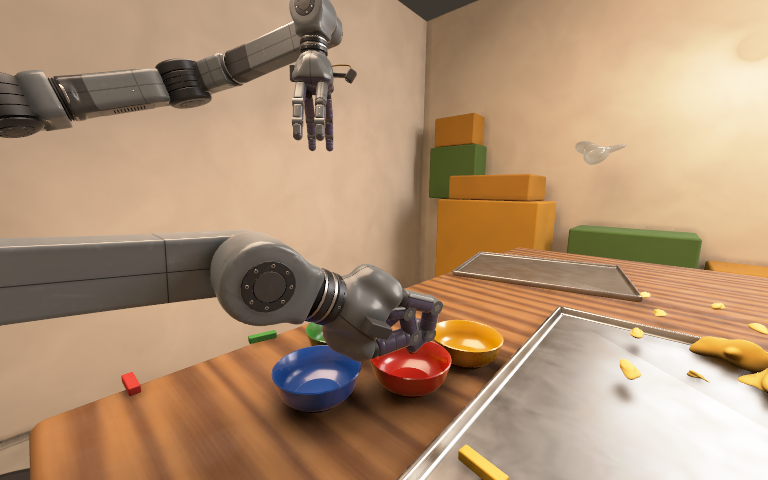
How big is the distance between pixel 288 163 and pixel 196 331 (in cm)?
112.6

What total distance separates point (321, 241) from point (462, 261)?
1.07 m

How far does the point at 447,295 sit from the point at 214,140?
1.53 m

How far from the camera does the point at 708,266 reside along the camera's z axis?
1769mm

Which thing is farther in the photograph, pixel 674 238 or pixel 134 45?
pixel 674 238

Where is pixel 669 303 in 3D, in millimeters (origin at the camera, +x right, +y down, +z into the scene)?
(759, 169, 831)

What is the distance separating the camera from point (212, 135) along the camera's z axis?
5.498ft

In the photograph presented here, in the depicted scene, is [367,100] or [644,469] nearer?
[644,469]

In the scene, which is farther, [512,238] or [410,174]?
[410,174]

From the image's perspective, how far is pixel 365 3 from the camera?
7.755ft

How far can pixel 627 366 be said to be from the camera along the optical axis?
0.46 meters

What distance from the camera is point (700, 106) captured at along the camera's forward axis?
183.3 centimetres

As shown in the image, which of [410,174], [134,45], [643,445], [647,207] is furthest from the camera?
[410,174]

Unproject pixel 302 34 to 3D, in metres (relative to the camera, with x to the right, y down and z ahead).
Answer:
(-0.174, -0.438, 0.666)

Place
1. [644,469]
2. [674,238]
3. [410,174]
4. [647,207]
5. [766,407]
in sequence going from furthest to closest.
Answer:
[410,174]
[647,207]
[674,238]
[766,407]
[644,469]

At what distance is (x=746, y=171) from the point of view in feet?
5.72

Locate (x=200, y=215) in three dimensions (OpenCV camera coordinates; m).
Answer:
(-0.983, -0.131, 1.675)

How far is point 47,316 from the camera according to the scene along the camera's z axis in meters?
0.26

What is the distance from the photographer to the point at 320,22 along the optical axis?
647 millimetres

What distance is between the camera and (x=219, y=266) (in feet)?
0.91

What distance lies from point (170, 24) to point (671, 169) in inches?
114.15

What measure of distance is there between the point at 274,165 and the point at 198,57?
25.37 inches

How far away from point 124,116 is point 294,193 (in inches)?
36.33
